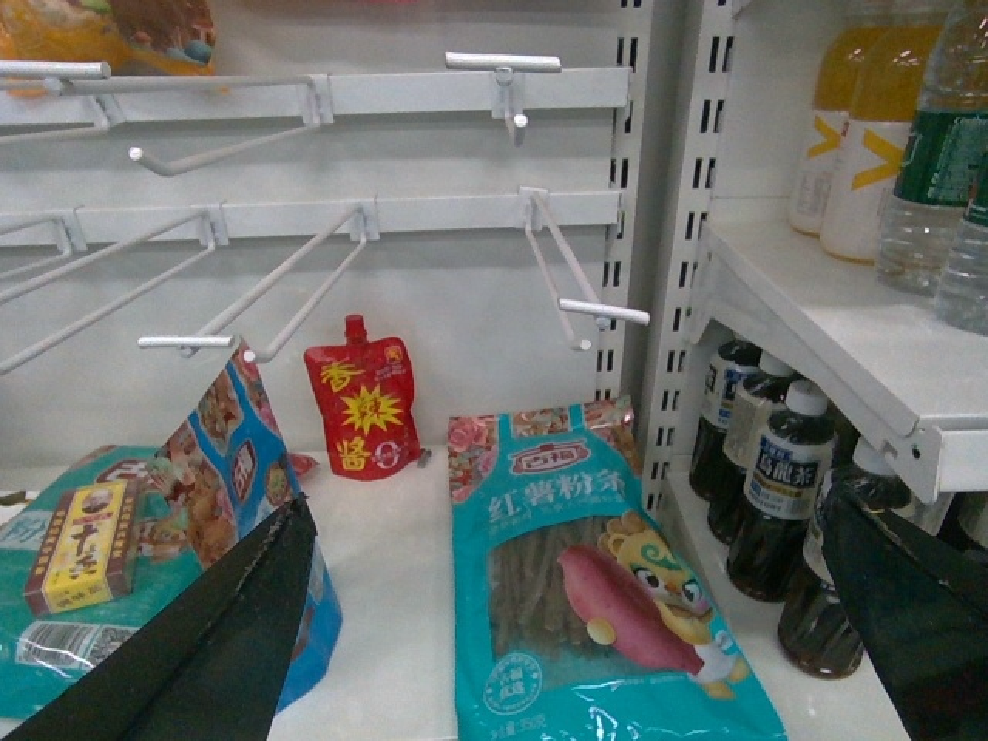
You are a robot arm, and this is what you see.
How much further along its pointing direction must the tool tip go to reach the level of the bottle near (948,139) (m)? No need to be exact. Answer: 0.32 metres
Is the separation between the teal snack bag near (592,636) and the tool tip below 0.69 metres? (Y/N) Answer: Y
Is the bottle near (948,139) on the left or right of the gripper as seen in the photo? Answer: Right
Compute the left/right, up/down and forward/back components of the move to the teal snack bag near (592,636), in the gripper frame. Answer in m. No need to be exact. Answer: Right by 0.05 metres, down by 0.29 metres, forward by 0.20 metres
